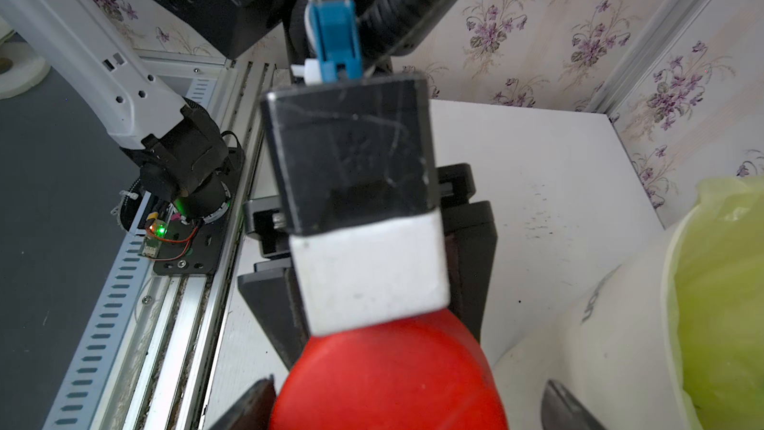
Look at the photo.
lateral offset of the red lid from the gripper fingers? 0.005m left
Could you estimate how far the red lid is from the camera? 0.077m
